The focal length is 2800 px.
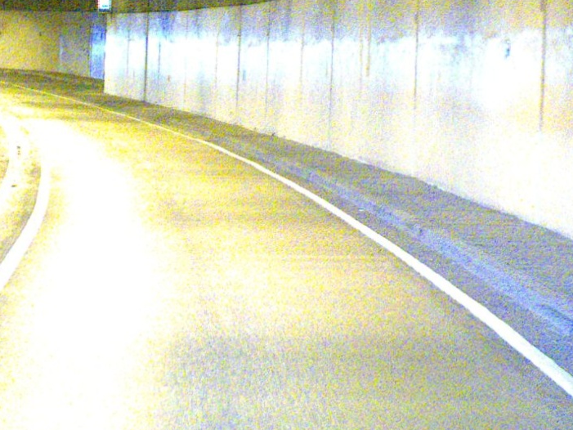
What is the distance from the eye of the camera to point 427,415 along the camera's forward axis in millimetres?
12686

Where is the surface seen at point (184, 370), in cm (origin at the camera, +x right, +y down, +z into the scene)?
(-52, 79, 1437)

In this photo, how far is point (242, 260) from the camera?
22341 millimetres

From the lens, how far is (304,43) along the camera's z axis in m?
53.4

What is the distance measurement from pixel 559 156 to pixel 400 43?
14.6m

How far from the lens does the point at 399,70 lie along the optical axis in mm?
39994

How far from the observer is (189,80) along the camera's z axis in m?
76.0

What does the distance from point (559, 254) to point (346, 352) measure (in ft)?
22.5

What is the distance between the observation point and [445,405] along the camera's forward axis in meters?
13.0

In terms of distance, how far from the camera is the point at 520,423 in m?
12.3

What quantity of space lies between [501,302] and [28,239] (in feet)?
22.6

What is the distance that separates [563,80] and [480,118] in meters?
5.96

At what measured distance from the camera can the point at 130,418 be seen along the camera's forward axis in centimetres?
1248

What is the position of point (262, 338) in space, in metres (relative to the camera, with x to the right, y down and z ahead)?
(-0.14, 0.69, 16.00)

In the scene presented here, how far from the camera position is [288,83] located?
56.4m

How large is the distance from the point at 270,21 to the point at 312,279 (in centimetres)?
4102

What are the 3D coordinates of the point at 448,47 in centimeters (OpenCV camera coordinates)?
(200, -205, 3459)

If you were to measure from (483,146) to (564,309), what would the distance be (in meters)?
13.8
